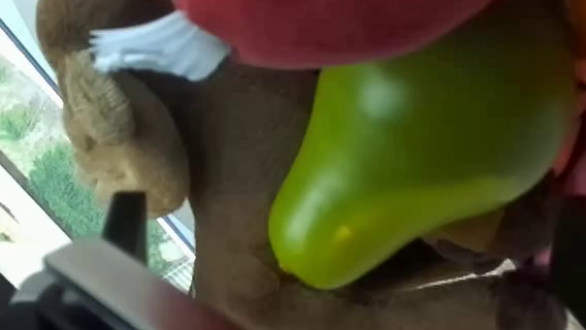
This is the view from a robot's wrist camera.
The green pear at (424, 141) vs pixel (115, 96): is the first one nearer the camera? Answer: Yes
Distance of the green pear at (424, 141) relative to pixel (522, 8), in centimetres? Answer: 3.5 cm
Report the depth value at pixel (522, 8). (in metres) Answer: 0.166 m
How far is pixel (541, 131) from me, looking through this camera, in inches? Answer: 6.8 in
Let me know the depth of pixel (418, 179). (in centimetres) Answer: 17.4 cm
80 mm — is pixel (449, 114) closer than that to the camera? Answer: No
